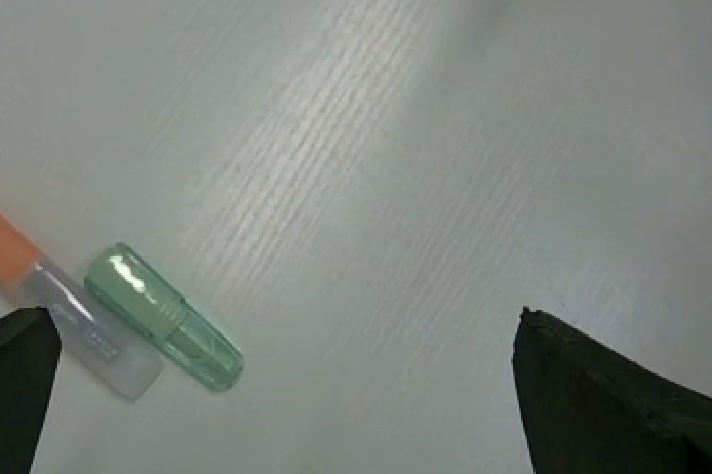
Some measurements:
Operator: which direction does the green highlighter located at (126, 282) have to move sideways to be centered in the pic?
Robot: Right
Operator: For grasp planning: is the width of the green highlighter located at (126, 282) more than 2 in?
Robot: Nope
Operator: Is it left or right that the orange-tipped highlighter located at (115, 353) needs to move in order to be horizontally centred in the image?
Robot: Right
